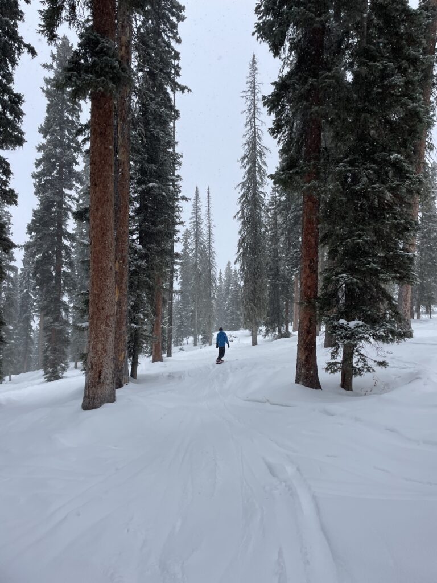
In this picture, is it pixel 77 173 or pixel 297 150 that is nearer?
pixel 297 150

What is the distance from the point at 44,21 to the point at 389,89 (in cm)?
803

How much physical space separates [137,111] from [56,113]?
44.1ft

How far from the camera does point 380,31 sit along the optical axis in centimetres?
687

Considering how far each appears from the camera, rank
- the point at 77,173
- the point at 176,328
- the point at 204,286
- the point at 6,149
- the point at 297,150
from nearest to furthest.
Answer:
the point at 297,150
the point at 6,149
the point at 77,173
the point at 204,286
the point at 176,328

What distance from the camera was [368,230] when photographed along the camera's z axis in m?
6.39

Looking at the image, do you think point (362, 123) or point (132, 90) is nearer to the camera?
point (362, 123)

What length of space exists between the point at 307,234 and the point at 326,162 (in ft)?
6.01

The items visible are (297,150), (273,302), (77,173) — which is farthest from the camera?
(273,302)

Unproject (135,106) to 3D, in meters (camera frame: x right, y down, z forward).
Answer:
(-2.86, -6.40, 9.48)

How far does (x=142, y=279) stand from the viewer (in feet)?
35.7

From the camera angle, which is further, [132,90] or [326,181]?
[132,90]

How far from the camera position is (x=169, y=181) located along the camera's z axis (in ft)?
41.4

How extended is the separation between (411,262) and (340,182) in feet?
8.25

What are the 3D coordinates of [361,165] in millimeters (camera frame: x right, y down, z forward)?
(3357, -2943, 6441)

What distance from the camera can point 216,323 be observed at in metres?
65.4

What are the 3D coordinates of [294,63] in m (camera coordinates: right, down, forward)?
(2.29, -6.87, 8.27)

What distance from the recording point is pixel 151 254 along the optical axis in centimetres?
1167

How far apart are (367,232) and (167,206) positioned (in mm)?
8542

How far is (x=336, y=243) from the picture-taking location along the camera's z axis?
684 cm

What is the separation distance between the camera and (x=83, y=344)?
29547 mm

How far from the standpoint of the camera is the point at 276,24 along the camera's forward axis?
277 inches

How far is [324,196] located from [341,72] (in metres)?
2.70
